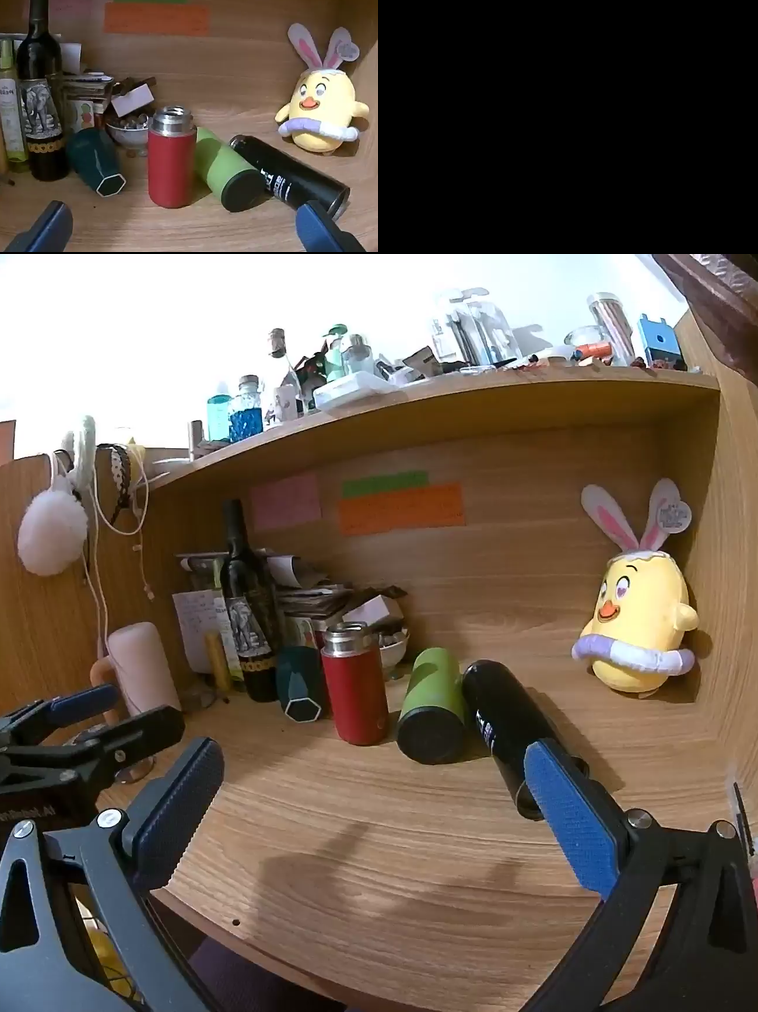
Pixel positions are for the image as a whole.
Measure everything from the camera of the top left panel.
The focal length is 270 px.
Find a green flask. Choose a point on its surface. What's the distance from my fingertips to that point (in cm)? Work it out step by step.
Where the fingertips would meet: pixel (184, 197), depth ≈ 13.1 cm
Green flask: pixel (227, 170), depth ≈ 34.3 cm
Forward = object depth - fingertip depth = 34.3 - 13.1 = 21.2 cm
Right of the fingertips ≈ 5.5 cm
Down from the fingertips ≈ 2.2 cm
Straight-line distance = √(forward² + right² + down²) = √(21.2² + 5.5² + 2.2²) = 22.0 cm
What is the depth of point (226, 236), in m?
0.31
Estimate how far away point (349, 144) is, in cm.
53.0
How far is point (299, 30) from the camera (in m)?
0.53
